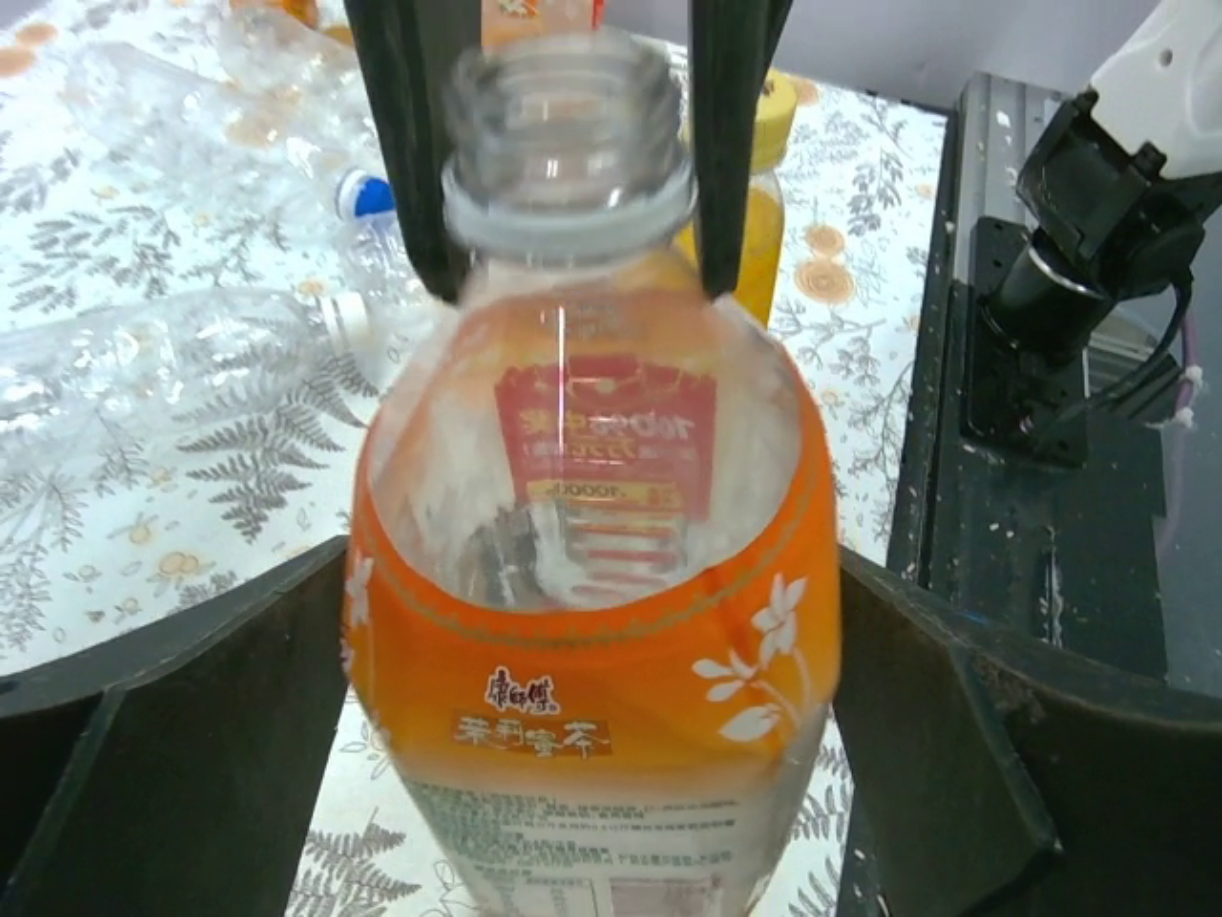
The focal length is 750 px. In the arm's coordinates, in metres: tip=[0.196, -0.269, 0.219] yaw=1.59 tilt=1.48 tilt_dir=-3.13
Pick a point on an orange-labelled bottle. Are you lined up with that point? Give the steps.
Orange-labelled bottle: at (592, 612)
Where the gripper would land, going straight down: (589, 556)
Gap right in the image ~ -0.003 m
Gap up in the image ~ -0.032 m
Image right, in the arm's axes = (cos(yaw), sin(yaw)) = (cos(1.59), sin(1.59)) = (-0.019, 1.000)
Image up, in the arm's axes = (-sin(yaw), cos(yaw)) = (-1.000, -0.019)
Move = gap right * image right + gap up * image up = -0.003 * (-0.019, 1.000) + (-0.032) * (-1.000, -0.019) = (0.032, -0.002) m
Goal = tip + move = (0.196, -0.269) + (0.032, -0.002) = (0.228, -0.271) m
Length of the move = sqrt(0.032**2 + (-0.002)**2) = 0.032 m
Lined up (within 0.02 m)? 0.032 >= 0.02, so no
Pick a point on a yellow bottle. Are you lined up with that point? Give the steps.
Yellow bottle: at (778, 100)
Where the gripper would land, going straight down: (589, 556)
Gap right in the image ~ 0.050 m
Gap up in the image ~ 0.131 m
Image right, in the arm's axes = (cos(yaw), sin(yaw)) = (cos(1.59), sin(1.59)) = (-0.019, 1.000)
Image up, in the arm's axes = (-sin(yaw), cos(yaw)) = (-1.000, -0.019)
Move = gap right * image right + gap up * image up = 0.050 * (-0.019, 1.000) + 0.131 * (-1.000, -0.019) = (-0.132, 0.048) m
Goal = tip + move = (0.196, -0.269) + (-0.132, 0.048) = (0.064, -0.221) m
Length of the move = sqrt((-0.132)**2 + 0.048**2) = 0.140 m
Lined up (within 0.02 m)? 0.140 >= 0.02, so no
